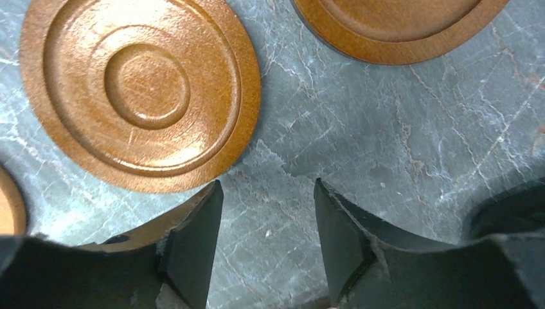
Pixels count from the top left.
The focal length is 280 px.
Looking at this photo, would you say the surface at (497, 109) is nearer to the camera than the surface at (89, 41)? (yes/no)
Answer: no
Is the surface at (375, 106) nearer the camera than the surface at (413, 20) is? (yes/no)
Answer: no
Which one is deeper in the image, the surface at (49, 148) or the surface at (317, 29)?
Answer: the surface at (49, 148)
